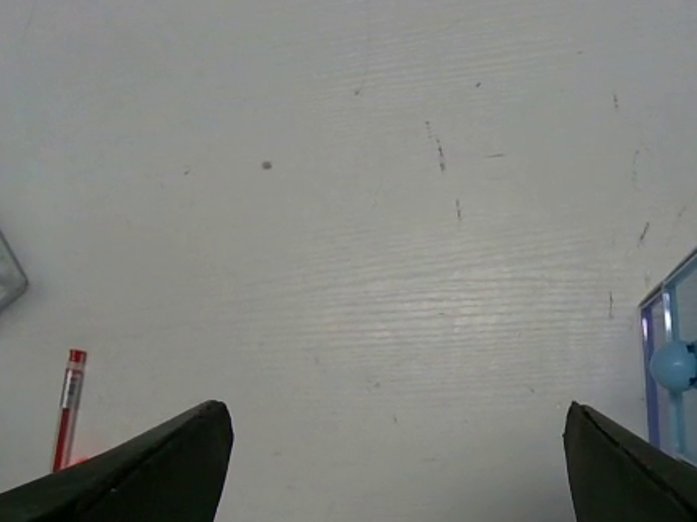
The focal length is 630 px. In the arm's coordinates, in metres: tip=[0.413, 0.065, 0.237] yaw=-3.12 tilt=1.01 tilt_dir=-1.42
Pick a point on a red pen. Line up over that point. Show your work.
Red pen: at (77, 358)
Spot straight below the gripper: (486, 417)
Offset right in the picture ≈ -0.270 m
Offset up in the picture ≈ 0.037 m
Picture right, in the arm's axes = (cos(yaw), sin(yaw)) = (cos(-3.12), sin(-3.12)) = (-1.000, -0.022)
Picture up, in the arm's axes = (-sin(yaw), cos(yaw)) = (0.022, -1.000)
Move = offset right * picture right + offset up * picture up = -0.270 * (-1.000, -0.022) + 0.037 * (0.022, -1.000) = (0.271, -0.031) m
Target = tip + move = (0.413, 0.065) + (0.271, -0.031) = (0.684, 0.034) m
Distance to move = sqrt(0.271^2 + (-0.031)^2) = 0.273 m
Already lined up (within 0.02 m)? 0.273 >= 0.02, so no
